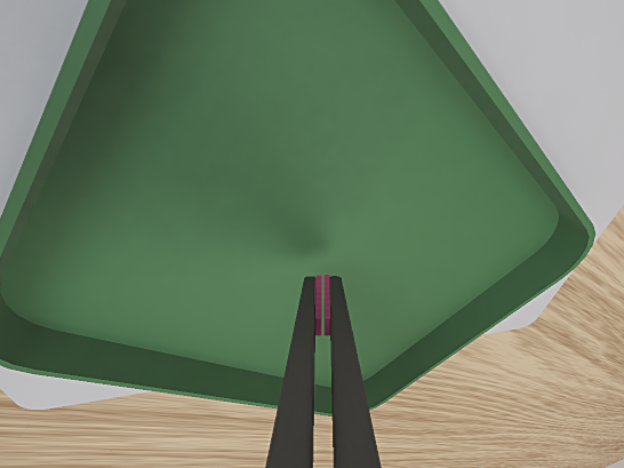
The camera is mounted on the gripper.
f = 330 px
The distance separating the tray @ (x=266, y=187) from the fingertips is four centimetres.
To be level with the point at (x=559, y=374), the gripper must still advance nine centimetres.
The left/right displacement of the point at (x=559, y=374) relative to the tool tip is twenty-three centimetres right.
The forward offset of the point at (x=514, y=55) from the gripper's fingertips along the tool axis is three centimetres.
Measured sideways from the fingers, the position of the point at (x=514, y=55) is six centimetres right.
